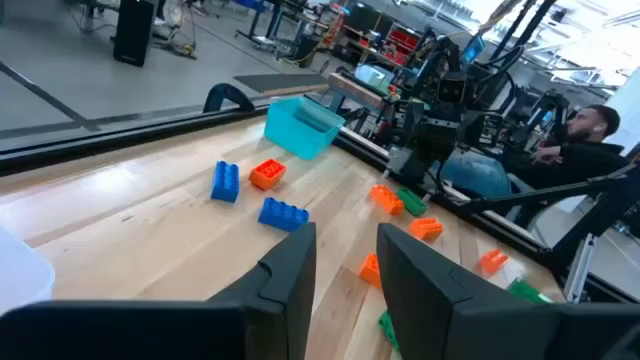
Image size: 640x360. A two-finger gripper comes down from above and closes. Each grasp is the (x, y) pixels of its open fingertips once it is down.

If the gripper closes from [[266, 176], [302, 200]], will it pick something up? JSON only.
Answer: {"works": false, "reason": "finger_hits_object"}

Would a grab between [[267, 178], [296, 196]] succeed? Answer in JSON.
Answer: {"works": false, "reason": "finger_hits_object"}

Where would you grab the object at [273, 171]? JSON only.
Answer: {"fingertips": [[248, 166], [284, 190]]}

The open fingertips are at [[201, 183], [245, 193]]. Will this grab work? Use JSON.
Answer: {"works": true}

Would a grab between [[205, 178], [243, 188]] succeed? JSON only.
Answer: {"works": true}

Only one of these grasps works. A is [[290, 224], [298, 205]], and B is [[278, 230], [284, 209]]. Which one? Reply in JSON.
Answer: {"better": "B", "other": "finger_hits_object"}

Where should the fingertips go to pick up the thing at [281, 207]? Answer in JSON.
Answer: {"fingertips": [[260, 199], [299, 234]]}

